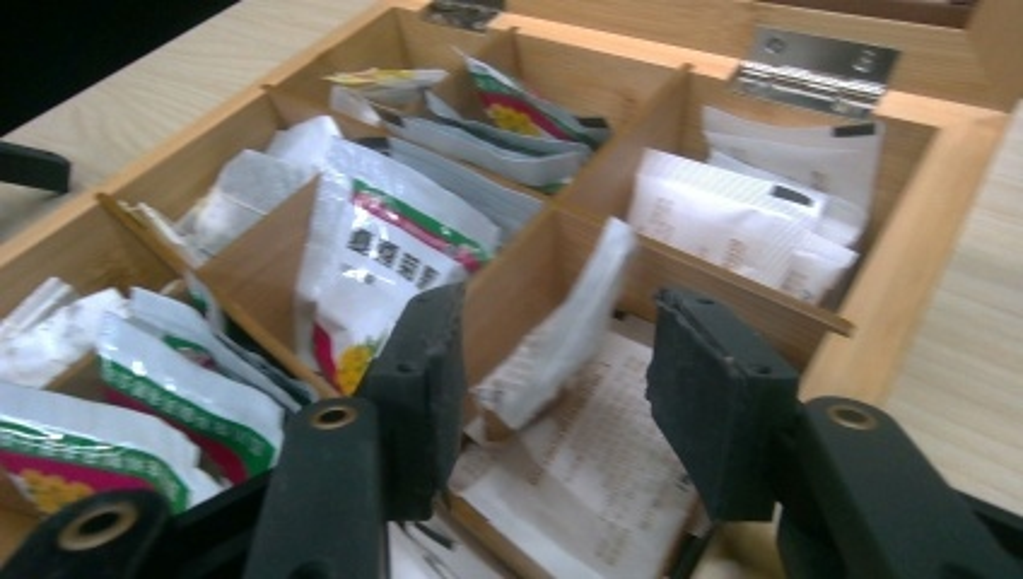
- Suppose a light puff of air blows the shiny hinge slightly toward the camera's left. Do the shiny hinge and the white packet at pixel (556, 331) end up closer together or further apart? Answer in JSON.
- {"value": "closer together"}
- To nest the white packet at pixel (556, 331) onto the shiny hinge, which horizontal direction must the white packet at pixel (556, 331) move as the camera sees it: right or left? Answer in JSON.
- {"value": "right"}
